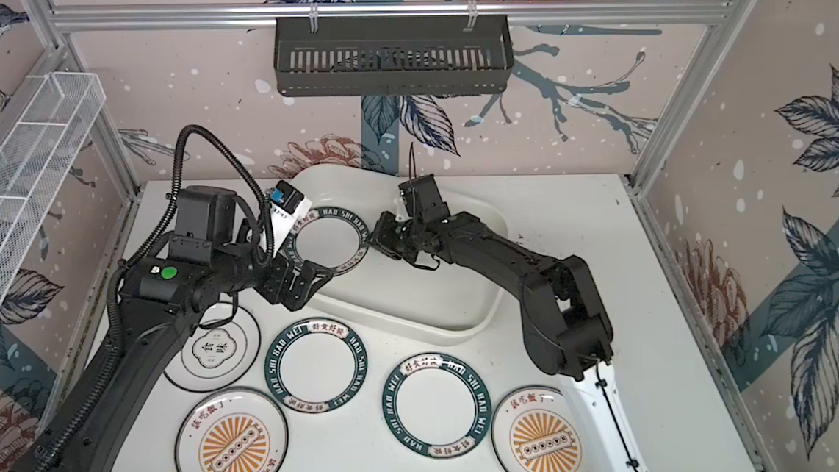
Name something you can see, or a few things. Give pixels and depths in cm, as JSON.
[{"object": "black hanging wire basket", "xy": [344, 55], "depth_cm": 108.0}]
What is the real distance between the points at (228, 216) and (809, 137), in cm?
82.8
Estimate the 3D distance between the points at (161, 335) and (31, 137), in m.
0.57
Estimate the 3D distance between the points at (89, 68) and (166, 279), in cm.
70.6
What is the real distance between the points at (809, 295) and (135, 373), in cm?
91.8
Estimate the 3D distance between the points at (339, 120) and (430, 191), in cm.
35.1
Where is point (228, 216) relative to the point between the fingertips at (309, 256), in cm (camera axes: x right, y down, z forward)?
-7.7, -5.5, -16.4
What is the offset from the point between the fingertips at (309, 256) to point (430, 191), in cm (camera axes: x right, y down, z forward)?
19.0, -10.2, 11.3
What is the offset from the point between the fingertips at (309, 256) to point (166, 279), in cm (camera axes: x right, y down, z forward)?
-12.3, 1.0, -23.5
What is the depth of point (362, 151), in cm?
122.5
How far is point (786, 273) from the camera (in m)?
0.83
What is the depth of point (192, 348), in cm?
96.6
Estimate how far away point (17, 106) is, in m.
0.86
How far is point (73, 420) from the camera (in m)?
0.43
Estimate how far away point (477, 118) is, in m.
1.16
